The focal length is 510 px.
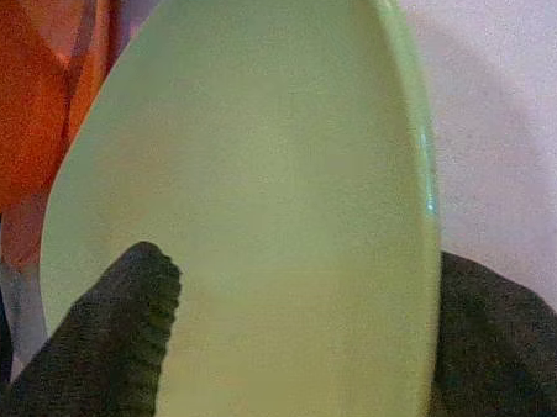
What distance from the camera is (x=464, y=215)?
101mm

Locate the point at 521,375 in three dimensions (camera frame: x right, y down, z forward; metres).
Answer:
(0.032, 0.022, 0.066)

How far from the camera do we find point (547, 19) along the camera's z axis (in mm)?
101

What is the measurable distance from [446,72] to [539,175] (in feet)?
0.099

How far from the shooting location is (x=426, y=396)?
0.082 metres

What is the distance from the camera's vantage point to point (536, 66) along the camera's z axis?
10.1cm

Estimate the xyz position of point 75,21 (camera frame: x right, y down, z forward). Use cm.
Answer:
(-13.0, -12.0, 31.9)

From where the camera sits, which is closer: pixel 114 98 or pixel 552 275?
pixel 552 275

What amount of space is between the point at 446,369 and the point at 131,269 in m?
0.057

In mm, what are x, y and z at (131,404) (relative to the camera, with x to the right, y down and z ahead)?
(-21, 28, 70)

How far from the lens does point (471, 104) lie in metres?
0.107

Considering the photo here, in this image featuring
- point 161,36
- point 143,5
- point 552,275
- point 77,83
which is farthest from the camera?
point 77,83

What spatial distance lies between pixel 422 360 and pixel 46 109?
10.95 inches

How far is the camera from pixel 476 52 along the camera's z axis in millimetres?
109

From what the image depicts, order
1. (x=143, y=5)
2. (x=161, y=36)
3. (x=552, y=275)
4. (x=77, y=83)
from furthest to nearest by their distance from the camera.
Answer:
(x=77, y=83) > (x=143, y=5) > (x=161, y=36) > (x=552, y=275)

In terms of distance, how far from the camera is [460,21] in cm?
11.1

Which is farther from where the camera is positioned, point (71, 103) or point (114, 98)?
point (71, 103)

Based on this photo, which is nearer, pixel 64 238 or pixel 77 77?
pixel 64 238

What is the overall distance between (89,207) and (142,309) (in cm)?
16.7

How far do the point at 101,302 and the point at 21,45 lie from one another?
0.843ft

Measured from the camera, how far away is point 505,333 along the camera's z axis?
7.1 centimetres

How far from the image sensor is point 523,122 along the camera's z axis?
101mm

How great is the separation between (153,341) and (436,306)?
4.9 centimetres
